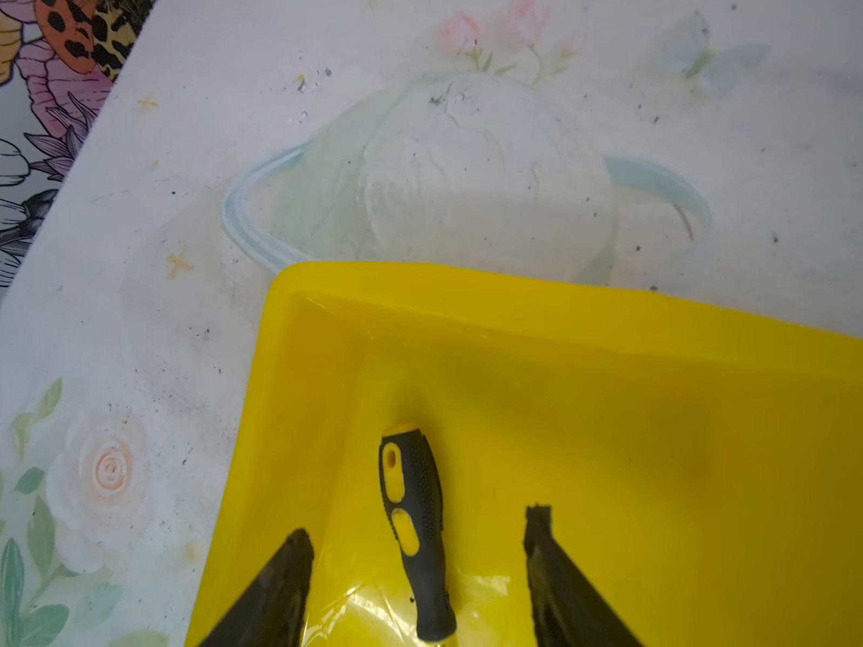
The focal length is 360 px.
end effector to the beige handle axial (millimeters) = Not in this picture
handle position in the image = (415, 521)
